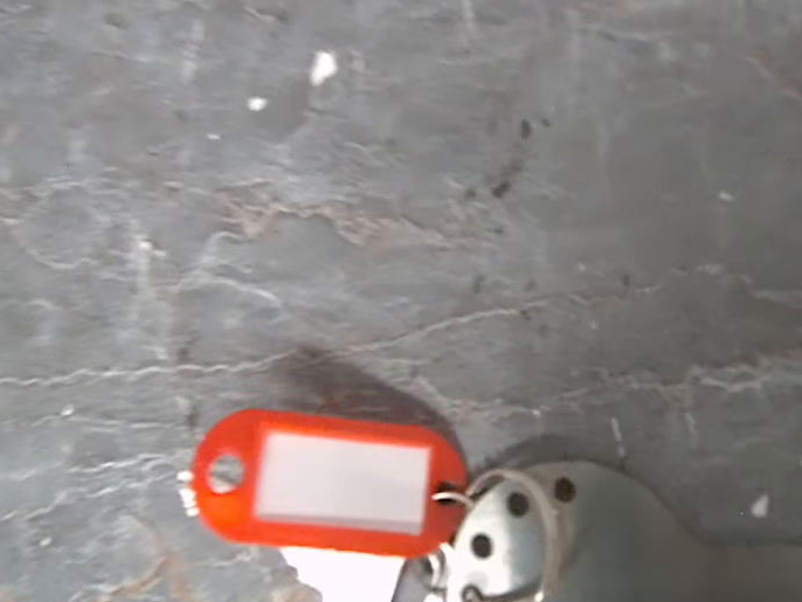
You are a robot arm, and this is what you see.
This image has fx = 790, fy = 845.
Question: Hit the flat grey tag at (612, 564) sideways toward the farthest side edge of the frame. Which way is that, left or right?
Answer: left

Question: If a detector's box slid from the red key at (331, 482) onto the flat grey tag at (612, 564) by mistake, did it slide left or right?
Answer: right

